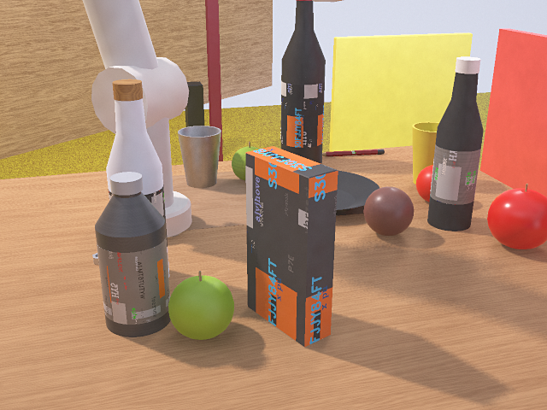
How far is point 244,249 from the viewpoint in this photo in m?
0.799

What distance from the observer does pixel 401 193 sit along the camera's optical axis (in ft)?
2.671

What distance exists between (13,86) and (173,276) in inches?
147.92

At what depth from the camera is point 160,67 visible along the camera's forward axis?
30.93 inches

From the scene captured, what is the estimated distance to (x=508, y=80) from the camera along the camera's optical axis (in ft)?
3.937

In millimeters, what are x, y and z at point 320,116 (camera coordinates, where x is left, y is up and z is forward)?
(-81, 155, 1079)

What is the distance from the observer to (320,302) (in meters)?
0.595

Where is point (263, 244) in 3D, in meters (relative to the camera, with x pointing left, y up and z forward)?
(0.010, -0.040, 0.615)

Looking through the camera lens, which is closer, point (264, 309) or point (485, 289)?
point (264, 309)

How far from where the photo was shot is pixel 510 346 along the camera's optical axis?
60.4cm

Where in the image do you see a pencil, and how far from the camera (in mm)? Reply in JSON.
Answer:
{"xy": [353, 153], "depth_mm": 1170}

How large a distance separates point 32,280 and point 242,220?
29.5cm

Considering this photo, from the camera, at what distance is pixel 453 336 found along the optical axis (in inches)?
24.34

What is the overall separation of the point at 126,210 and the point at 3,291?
0.738ft

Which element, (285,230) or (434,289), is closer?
(285,230)

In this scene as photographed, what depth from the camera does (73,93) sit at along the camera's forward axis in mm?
4420

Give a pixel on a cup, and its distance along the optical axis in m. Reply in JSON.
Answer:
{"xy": [200, 155], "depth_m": 0.980}

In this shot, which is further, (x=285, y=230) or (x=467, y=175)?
(x=467, y=175)

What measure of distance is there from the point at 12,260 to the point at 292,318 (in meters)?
0.385
